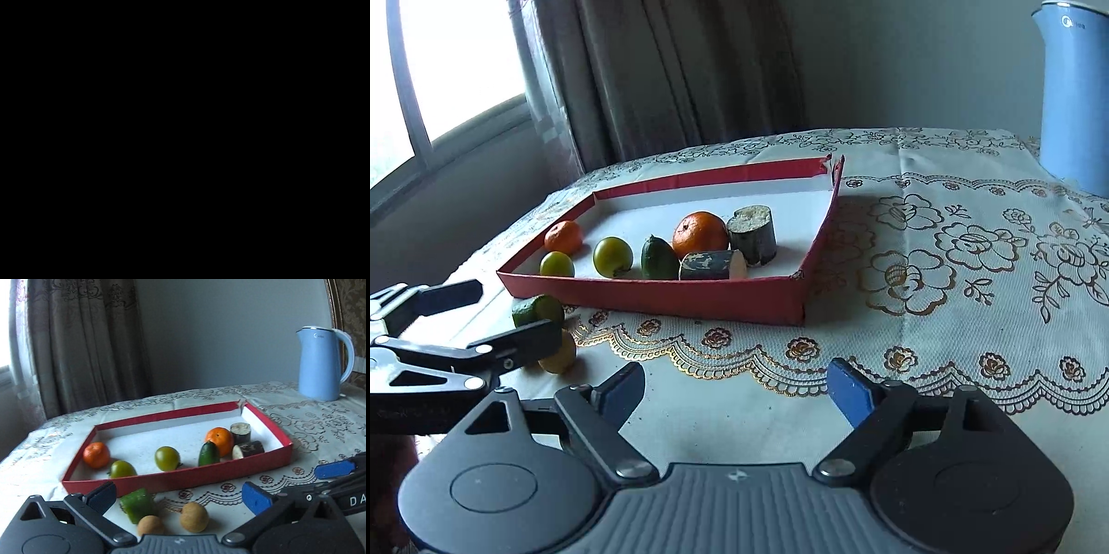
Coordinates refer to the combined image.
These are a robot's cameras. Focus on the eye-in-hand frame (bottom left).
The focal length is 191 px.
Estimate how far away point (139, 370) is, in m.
1.251
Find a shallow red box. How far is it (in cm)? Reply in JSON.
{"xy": [174, 480], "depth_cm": 21.7}
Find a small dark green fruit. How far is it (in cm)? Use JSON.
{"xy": [209, 453], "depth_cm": 24.1}
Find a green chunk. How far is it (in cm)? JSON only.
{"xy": [136, 505], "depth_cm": 17.9}
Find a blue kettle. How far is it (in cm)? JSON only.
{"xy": [323, 364], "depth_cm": 41.7}
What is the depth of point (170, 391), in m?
1.332
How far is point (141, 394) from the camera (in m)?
1.289
